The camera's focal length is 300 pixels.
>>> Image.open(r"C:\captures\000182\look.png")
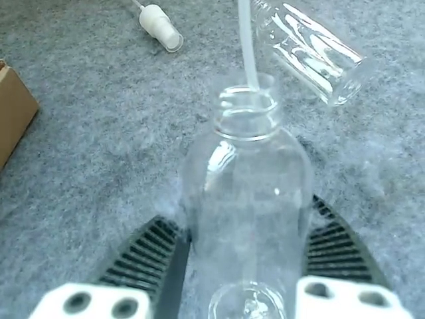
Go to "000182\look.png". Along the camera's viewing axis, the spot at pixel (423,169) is 196 millimeters out.
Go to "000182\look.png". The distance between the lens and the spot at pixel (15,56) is 262 millimeters.
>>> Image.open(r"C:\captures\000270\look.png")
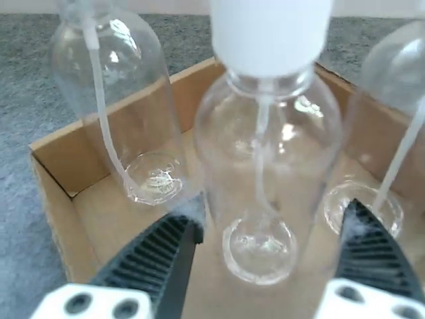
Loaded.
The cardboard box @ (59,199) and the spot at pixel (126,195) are 34 millimeters apart.
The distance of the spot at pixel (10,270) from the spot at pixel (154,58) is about 131 millimeters.
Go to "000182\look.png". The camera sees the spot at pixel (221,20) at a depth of 278 millimeters.
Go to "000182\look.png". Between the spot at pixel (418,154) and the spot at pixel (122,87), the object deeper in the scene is the spot at pixel (122,87).
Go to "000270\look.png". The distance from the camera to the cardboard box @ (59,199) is 148 millimeters.
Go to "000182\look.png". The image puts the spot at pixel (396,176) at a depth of 194 millimeters.
